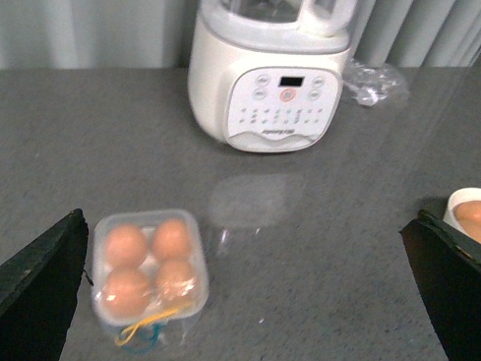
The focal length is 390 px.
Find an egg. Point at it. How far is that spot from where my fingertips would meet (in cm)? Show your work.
Where the fingertips would meet: pixel (243, 224), depth ≈ 10.2 cm
Egg: pixel (125, 243), depth ≈ 35.8 cm
Forward = object depth − fingertip depth = 35.8 − 10.2 = 25.6 cm
Right of the fingertips ≈ -8.5 cm
Down from the fingertips ≈ 7.1 cm
Total distance = √(forward² + right² + down²) = √(25.6² + (-8.5)² + 7.1²) = 27.9 cm
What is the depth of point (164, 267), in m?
0.347
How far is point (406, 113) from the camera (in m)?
0.727
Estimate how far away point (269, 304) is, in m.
0.392
